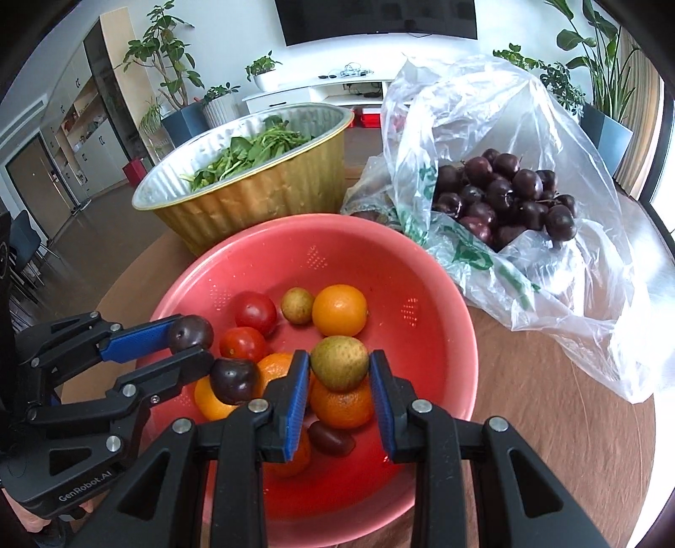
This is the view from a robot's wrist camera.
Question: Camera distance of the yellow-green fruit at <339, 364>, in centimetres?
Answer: 11.3

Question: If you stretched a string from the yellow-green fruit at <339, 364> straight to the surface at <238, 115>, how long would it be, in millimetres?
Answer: 2271

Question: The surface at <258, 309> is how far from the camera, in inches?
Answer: 6.9

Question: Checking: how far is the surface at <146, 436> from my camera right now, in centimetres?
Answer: 9.6

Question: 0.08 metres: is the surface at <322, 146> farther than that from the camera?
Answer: Yep

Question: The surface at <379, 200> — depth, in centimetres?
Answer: 20.5

